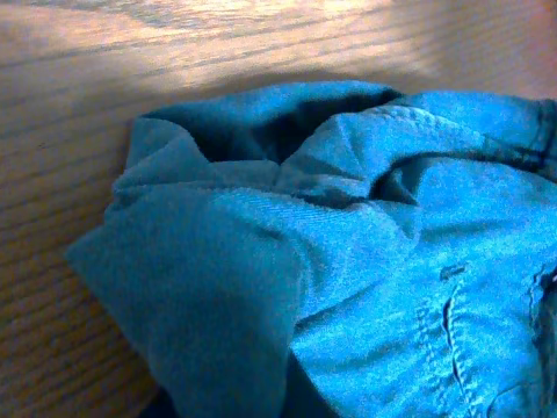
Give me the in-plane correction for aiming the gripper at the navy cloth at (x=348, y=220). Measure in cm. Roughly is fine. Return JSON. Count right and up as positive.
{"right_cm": 3, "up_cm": 2}
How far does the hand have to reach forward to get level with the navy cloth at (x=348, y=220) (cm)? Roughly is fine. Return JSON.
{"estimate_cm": 2}
